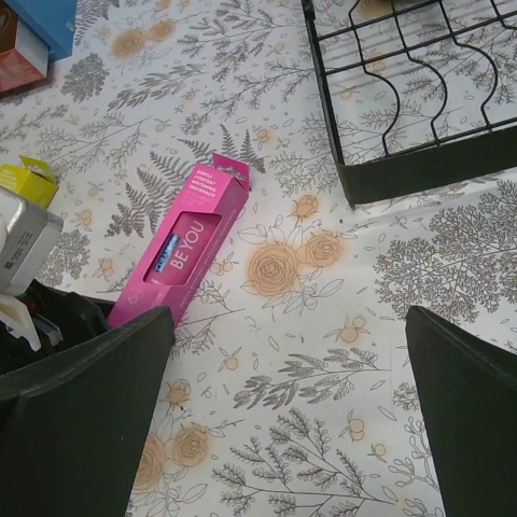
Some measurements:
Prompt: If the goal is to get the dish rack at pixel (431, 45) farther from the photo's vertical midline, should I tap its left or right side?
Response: left

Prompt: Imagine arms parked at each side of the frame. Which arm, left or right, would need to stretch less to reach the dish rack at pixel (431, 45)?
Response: right

